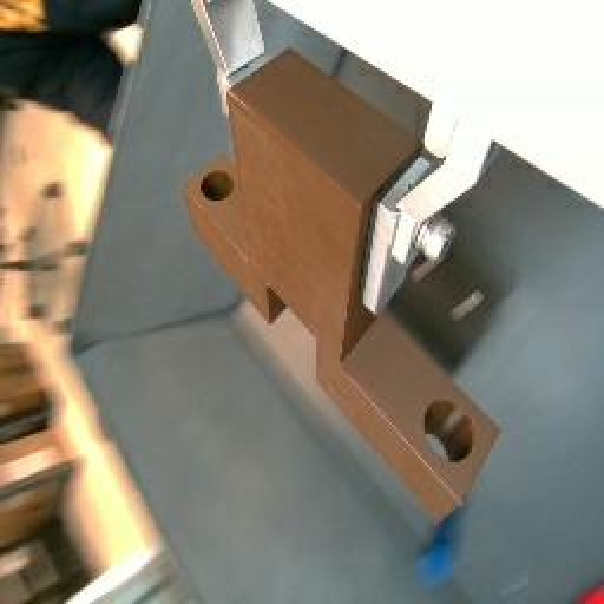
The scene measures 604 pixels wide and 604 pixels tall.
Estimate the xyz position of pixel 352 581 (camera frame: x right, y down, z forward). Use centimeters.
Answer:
(6.1, 22.5, 39.1)

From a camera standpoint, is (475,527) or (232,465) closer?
(475,527)

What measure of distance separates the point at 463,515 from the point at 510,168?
0.872 ft

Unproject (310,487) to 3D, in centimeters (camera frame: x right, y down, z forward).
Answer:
(1.8, 16.5, 43.4)

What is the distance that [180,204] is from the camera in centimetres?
47.5

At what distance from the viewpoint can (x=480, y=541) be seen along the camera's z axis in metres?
0.372

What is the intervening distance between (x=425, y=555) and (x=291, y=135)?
11.68 inches

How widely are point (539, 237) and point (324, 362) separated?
0.282m

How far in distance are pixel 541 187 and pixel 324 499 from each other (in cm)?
32.9

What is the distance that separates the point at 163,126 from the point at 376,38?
1.298 ft

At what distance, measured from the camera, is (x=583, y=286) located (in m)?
0.320

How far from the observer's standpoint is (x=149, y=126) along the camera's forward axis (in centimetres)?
41.2

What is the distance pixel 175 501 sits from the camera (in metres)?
0.433

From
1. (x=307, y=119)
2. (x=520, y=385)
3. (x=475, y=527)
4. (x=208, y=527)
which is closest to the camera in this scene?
(x=307, y=119)

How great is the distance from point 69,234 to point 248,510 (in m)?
2.716

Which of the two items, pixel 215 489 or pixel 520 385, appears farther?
pixel 215 489

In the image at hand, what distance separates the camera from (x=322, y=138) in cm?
11.4

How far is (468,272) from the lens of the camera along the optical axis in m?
0.366

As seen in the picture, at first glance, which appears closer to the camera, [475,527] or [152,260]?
[475,527]

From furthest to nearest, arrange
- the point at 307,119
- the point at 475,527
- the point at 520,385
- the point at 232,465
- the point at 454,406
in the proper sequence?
the point at 232,465
the point at 475,527
the point at 520,385
the point at 454,406
the point at 307,119

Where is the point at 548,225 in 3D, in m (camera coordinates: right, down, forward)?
(0.231, -0.052, 0.332)

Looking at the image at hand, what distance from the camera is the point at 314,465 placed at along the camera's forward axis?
44.4 centimetres

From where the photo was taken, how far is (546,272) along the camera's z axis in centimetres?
33.4
